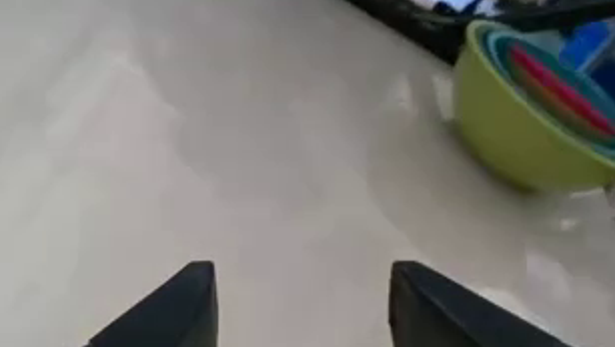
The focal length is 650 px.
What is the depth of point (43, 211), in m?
0.303
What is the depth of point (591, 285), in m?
0.531
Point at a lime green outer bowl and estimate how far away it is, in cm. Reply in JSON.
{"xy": [529, 151], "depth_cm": 52.0}
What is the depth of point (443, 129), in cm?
59.6
